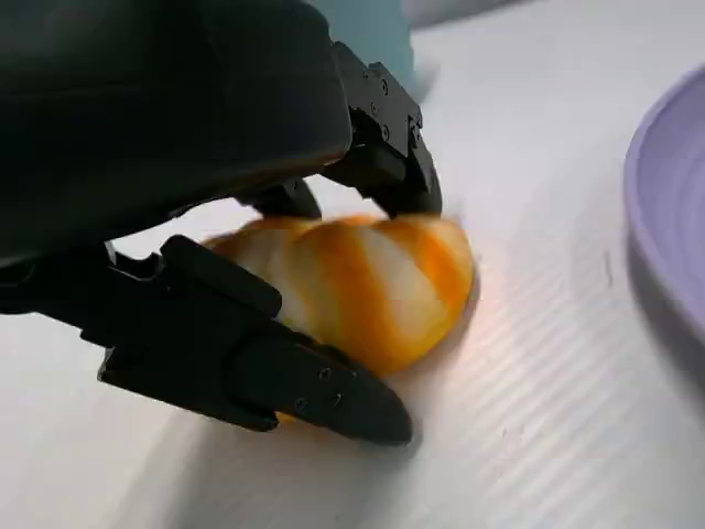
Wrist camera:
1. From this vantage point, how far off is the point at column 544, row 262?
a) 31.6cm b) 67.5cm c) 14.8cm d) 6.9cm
c
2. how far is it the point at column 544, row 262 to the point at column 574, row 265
0.9cm
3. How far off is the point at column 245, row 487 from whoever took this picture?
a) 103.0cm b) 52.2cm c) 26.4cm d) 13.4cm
d
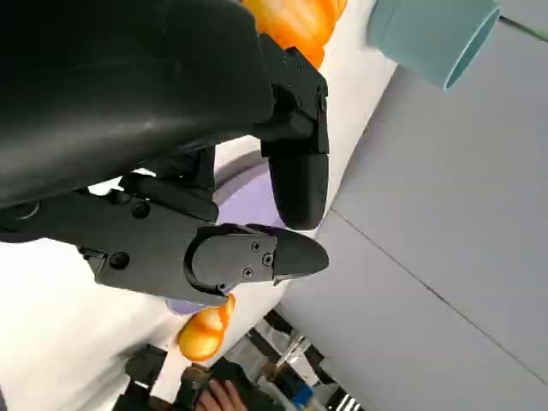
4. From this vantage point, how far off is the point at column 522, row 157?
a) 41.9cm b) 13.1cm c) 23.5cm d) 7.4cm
a
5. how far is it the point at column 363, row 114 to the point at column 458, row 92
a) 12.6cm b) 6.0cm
a
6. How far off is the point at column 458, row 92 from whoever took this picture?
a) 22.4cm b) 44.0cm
b
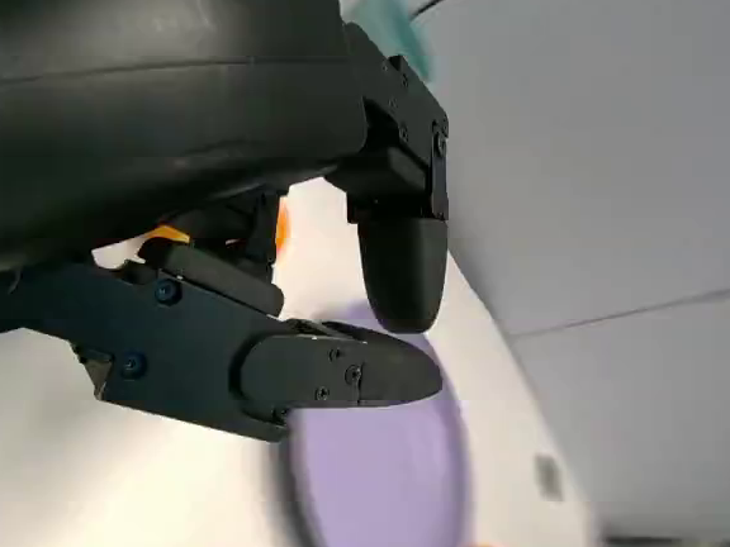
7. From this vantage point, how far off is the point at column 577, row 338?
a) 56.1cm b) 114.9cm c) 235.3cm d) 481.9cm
a
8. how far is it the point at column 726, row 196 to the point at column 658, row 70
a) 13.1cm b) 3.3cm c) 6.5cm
a
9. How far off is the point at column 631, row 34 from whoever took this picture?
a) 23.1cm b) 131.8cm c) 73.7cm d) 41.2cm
d
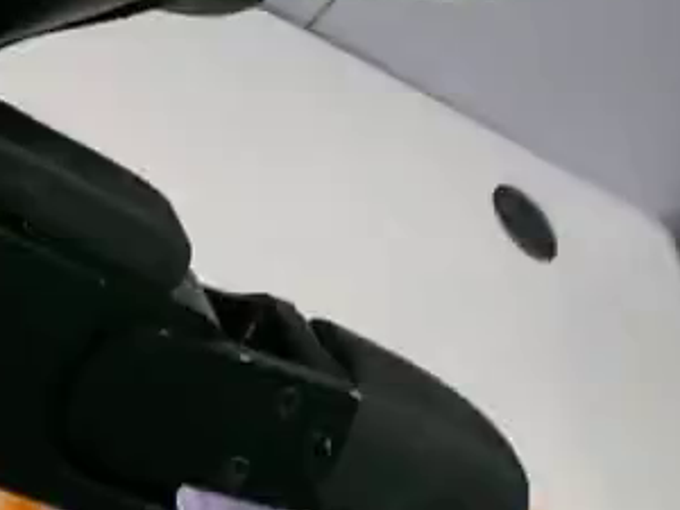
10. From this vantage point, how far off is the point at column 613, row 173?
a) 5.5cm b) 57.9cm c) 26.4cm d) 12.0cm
b
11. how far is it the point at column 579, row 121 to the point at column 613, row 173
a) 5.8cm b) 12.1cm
a
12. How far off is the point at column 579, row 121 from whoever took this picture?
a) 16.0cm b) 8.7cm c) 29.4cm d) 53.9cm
d
